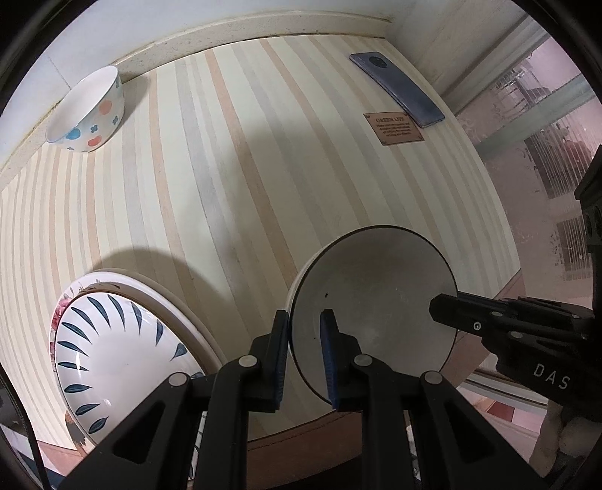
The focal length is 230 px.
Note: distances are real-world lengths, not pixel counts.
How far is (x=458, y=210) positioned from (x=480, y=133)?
25.6 centimetres

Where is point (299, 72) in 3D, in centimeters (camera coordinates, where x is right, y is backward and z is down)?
(-0.3, -21.6, -22.6)

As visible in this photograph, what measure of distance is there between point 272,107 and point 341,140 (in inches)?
3.21

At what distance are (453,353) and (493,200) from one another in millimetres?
229

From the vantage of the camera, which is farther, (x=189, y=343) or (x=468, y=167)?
(x=468, y=167)

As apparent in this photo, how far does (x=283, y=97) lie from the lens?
209 mm

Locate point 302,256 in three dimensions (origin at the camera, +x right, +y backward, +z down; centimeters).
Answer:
(0.0, -19.7, 0.0)

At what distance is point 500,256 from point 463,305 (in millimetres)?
231

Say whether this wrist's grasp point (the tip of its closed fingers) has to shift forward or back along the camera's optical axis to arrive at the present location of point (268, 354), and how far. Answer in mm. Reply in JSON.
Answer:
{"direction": "back", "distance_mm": 46}

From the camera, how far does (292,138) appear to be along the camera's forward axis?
0.675 ft

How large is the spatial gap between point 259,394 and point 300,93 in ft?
0.896

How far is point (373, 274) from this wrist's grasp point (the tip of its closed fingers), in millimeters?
54

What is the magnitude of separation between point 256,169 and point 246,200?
0.102 ft

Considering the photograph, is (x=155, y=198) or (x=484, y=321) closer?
(x=484, y=321)

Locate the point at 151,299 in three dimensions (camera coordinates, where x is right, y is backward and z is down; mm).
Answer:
(-106, -134, 30)

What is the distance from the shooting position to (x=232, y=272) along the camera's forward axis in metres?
0.186

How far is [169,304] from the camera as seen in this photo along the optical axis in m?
0.137

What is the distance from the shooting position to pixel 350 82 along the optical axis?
0.745 ft

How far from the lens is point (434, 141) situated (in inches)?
9.39

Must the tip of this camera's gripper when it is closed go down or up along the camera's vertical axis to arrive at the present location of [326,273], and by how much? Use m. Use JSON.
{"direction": "up", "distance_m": 0.025}

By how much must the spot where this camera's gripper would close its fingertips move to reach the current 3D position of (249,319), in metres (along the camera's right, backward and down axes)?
(-0.044, -0.055, 0.018)

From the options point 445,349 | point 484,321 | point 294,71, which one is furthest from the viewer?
point 294,71

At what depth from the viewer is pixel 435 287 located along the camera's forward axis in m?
0.132

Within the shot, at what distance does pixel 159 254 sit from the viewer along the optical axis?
0.579ft

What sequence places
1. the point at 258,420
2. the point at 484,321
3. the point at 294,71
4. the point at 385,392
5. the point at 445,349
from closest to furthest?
the point at 385,392 → the point at 484,321 → the point at 445,349 → the point at 258,420 → the point at 294,71

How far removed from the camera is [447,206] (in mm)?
229

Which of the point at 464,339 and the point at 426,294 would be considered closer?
the point at 426,294
